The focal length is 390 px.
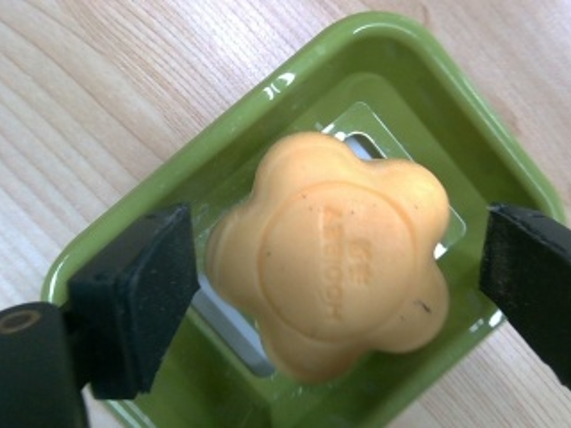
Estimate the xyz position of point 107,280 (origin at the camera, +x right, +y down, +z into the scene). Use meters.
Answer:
(-0.029, 0.011, 0.067)

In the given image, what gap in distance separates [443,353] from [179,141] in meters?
0.113

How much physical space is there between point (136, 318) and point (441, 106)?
0.332 ft

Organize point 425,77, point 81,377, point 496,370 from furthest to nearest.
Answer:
point 496,370
point 425,77
point 81,377

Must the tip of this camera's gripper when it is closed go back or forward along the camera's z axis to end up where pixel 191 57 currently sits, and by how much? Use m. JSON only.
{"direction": "forward", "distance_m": 0.032}

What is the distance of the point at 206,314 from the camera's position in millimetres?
136

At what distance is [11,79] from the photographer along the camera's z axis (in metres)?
0.143

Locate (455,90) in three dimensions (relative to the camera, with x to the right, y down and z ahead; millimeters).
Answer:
(50, -37, 110)

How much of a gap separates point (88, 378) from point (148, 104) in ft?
0.335

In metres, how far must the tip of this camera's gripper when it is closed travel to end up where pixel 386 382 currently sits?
0.047

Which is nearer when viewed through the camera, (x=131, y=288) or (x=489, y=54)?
(x=131, y=288)

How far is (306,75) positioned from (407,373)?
92mm

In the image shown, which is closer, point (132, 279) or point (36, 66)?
point (132, 279)

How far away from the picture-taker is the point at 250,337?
5.33 inches

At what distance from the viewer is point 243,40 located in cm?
14.4

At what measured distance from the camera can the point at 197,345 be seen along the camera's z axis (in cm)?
13.0

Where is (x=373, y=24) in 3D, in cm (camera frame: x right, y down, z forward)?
(2.5, -5.4, 10.8)

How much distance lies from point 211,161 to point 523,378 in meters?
0.141

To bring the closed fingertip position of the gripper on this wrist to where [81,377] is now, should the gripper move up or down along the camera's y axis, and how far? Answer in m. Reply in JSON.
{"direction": "down", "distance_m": 0.019}

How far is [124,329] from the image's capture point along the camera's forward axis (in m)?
0.068

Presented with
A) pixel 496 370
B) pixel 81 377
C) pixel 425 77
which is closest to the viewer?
pixel 81 377

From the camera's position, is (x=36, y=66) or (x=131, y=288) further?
(x=36, y=66)

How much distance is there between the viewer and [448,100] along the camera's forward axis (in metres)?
0.113

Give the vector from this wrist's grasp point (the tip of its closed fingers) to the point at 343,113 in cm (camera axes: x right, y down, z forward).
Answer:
(0.1, -4.0, 1.6)

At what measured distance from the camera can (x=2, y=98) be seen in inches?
5.65

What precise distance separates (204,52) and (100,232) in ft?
0.250

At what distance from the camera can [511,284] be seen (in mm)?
81
